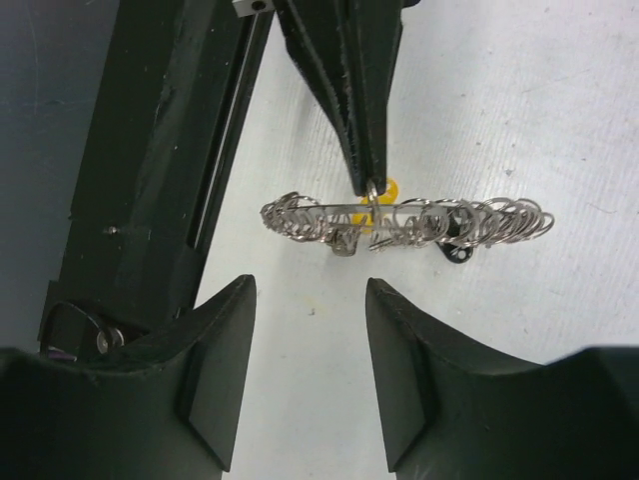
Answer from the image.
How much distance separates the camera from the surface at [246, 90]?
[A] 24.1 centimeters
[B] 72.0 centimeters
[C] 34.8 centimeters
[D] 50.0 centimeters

[C]

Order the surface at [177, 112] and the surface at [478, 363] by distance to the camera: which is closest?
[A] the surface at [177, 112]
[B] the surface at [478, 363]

[B]

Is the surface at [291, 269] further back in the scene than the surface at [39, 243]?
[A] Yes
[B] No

[B]

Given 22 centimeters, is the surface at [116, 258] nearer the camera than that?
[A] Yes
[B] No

[B]

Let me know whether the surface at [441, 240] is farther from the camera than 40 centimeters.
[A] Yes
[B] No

[B]

